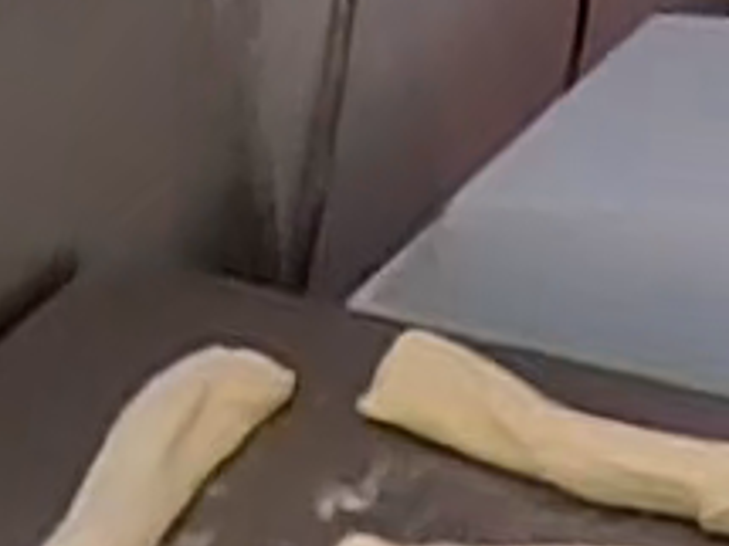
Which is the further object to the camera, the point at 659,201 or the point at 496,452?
the point at 659,201

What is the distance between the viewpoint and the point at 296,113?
1441 millimetres

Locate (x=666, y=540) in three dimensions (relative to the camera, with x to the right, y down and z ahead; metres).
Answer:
(0.137, 0.122, 0.944)

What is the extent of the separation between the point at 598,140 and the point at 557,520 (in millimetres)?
357

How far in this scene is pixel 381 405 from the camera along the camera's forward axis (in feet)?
3.271

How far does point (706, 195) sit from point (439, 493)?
0.371 m

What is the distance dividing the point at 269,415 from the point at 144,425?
59mm

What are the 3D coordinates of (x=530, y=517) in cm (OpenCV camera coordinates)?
(7.7, 11.3, 96.5)

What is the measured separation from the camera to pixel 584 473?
95.2 centimetres

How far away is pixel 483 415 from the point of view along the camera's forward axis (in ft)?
3.192

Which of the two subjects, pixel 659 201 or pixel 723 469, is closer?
pixel 723 469

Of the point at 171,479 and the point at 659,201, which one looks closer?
the point at 171,479

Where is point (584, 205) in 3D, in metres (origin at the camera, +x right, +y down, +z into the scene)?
(0.133, -0.041, 1.256)

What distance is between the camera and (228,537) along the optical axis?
954mm

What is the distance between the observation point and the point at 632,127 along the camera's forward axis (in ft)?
4.148

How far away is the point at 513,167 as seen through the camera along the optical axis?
124.7cm

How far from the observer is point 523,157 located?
4.093ft

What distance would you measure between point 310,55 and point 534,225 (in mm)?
378

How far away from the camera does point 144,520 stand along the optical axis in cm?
96.0

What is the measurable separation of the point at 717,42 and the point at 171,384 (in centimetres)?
45.3

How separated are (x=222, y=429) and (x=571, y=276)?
0.323 meters
